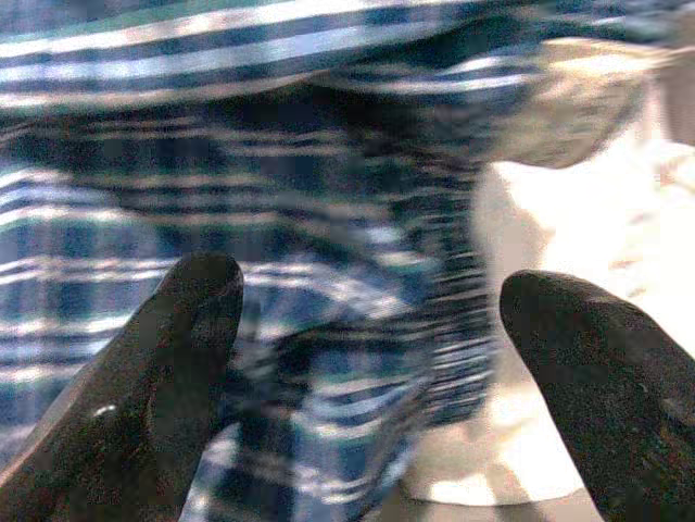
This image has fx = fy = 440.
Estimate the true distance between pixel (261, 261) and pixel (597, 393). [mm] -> 82 millimetres
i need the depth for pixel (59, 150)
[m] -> 0.105 metres
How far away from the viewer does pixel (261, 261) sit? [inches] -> 4.7 inches
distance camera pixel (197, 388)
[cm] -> 7.7 centimetres
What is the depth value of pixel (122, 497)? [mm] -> 58 millimetres
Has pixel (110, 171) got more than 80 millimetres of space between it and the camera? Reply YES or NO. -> YES
